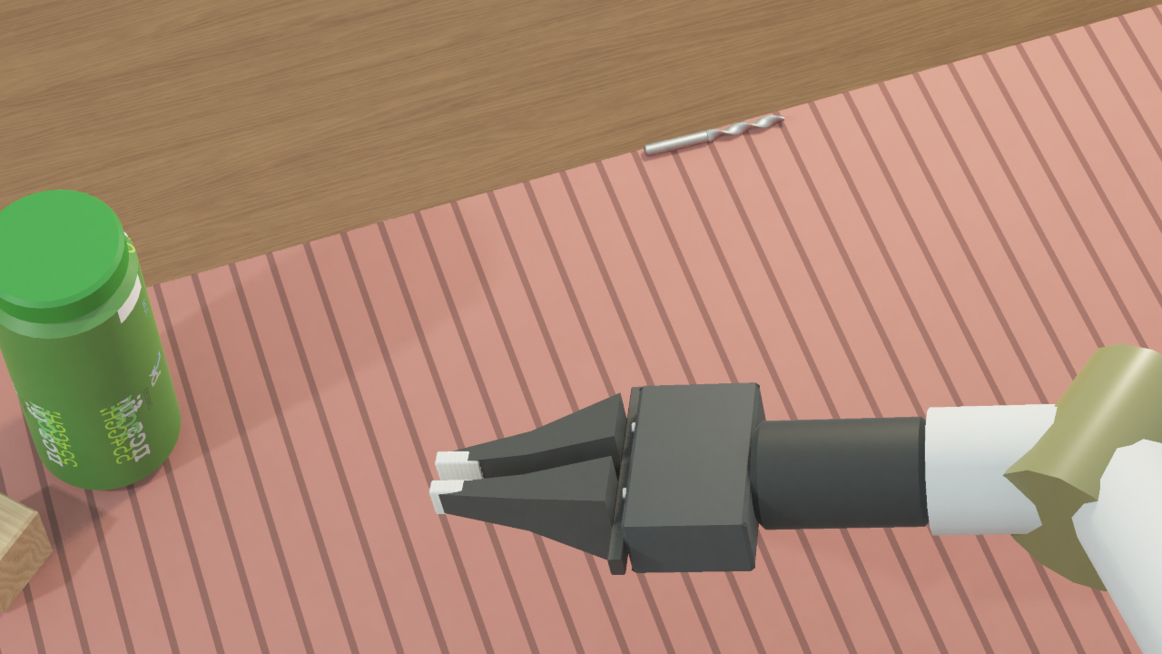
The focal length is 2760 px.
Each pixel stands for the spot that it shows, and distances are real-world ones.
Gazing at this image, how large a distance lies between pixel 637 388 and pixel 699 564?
88 mm

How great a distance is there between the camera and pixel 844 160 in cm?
134.9

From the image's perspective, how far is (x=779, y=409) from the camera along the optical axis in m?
1.267

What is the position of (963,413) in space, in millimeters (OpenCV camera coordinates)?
(148, 34, 1069)

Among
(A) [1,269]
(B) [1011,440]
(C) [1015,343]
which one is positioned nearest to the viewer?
(B) [1011,440]

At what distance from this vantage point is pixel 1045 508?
1.049 m

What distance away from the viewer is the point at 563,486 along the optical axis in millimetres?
1090

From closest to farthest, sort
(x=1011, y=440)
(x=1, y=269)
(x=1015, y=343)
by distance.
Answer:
1. (x=1011, y=440)
2. (x=1, y=269)
3. (x=1015, y=343)

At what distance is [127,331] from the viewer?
46.11 inches

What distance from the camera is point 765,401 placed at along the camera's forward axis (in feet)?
4.166

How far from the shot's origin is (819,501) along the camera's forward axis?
1.072m

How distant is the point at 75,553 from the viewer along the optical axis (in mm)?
1235

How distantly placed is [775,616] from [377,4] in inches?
52.83

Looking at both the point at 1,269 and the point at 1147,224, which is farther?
the point at 1147,224

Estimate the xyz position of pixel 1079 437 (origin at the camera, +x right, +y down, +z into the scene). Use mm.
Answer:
(188, 42, 1040)

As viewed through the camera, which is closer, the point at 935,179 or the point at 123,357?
the point at 123,357

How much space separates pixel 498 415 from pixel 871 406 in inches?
6.74

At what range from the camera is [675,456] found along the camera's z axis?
1.092m

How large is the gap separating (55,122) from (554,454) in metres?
1.373

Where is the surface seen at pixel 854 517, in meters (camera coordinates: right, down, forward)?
(0.106, 0.074, 1.074)

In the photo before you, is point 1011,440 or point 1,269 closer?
point 1011,440

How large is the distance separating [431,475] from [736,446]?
0.209m

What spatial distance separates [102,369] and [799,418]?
317mm
